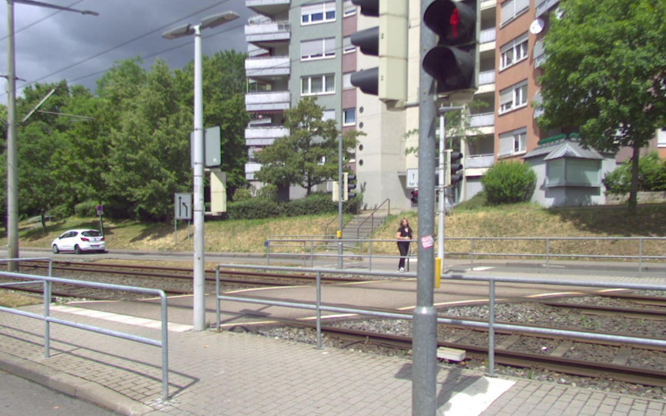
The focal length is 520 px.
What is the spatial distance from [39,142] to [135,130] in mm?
15764

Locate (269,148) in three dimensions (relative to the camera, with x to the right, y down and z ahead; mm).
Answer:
(-4365, -4020, 35920)

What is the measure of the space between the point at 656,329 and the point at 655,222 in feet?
45.3

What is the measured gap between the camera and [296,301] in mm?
9588

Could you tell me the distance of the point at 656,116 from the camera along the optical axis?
18.3 metres

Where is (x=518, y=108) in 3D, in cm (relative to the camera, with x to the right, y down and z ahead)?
(1126, -586, 3256)

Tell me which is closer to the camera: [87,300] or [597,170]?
[87,300]

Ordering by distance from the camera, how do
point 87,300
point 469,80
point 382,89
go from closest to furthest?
1. point 469,80
2. point 382,89
3. point 87,300

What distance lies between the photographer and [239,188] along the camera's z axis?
44.9m

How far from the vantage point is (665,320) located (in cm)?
797

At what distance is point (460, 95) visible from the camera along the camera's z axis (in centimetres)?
331

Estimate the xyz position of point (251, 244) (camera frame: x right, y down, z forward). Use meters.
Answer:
(-4.34, 1.91, 27.45)

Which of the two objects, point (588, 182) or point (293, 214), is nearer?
point (588, 182)

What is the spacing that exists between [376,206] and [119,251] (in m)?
18.0

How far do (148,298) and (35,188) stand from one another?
39.7 metres

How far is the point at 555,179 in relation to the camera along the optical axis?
26.4 m

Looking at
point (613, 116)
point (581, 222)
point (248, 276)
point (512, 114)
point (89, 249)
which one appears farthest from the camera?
point (512, 114)

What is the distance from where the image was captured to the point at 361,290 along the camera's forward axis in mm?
10553

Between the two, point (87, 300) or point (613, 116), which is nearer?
point (87, 300)

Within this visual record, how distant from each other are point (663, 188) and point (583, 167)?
3.46m

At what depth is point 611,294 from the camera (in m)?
9.90

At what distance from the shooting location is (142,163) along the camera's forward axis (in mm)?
32559

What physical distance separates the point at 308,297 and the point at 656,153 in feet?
77.7
